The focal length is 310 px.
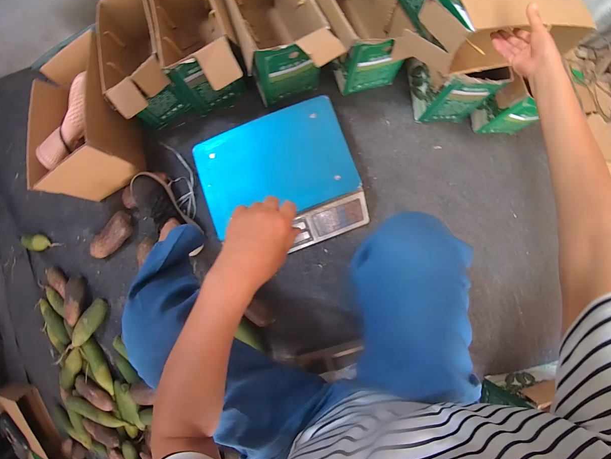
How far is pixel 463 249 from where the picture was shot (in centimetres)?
32.0

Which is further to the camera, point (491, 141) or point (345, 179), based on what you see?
point (491, 141)

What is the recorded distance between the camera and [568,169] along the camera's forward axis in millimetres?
231

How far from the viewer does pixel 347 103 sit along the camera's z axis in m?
0.755

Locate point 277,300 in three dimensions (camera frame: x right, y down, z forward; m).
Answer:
(-0.072, 0.170, 0.737)

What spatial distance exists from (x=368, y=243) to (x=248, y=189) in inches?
14.10

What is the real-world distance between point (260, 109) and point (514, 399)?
0.990 m

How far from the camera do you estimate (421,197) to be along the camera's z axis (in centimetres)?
74.2

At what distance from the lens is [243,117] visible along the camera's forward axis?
77.4 cm

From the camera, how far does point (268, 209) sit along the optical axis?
35.7cm

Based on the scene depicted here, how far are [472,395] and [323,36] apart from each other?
66.5 centimetres

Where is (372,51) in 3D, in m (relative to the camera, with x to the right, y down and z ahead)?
(0.119, -0.360, 0.544)

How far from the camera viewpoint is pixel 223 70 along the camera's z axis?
53.3cm

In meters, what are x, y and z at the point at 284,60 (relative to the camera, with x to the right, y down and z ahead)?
(-0.057, -0.333, 0.559)

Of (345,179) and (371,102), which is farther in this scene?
(371,102)

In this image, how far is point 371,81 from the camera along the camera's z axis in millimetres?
703

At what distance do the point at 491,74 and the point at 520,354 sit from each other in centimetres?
80.3

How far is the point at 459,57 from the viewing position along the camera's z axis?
1.514 ft

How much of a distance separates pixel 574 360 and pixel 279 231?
1.046 feet

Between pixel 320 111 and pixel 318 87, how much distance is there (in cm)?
15.8
